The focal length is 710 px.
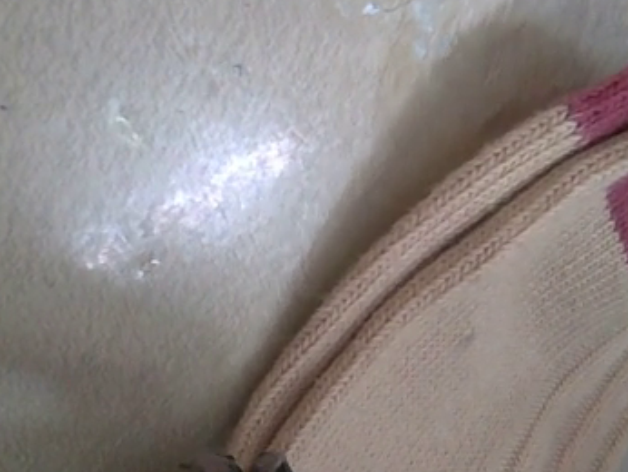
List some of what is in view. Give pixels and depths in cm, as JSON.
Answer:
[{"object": "cream sock", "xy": [478, 413], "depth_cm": 13.2}]

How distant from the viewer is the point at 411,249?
0.10 meters

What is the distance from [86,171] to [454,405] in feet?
0.26

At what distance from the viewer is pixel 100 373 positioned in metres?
0.09

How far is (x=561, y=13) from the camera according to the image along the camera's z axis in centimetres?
11.5

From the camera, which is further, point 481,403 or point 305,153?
point 481,403

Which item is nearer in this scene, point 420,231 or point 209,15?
point 209,15

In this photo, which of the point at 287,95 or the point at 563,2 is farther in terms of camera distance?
the point at 563,2

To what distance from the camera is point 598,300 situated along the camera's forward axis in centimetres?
13.6

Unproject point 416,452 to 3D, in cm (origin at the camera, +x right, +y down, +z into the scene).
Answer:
(1.8, 3.8, 12.6)

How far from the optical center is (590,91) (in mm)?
108

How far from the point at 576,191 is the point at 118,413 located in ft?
0.24

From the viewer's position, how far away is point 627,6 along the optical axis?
12.4 centimetres

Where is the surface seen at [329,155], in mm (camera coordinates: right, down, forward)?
(2, -11, 98)

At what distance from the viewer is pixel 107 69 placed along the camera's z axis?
0.07m

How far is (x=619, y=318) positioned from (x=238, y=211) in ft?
0.29

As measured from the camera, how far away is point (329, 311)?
0.340ft
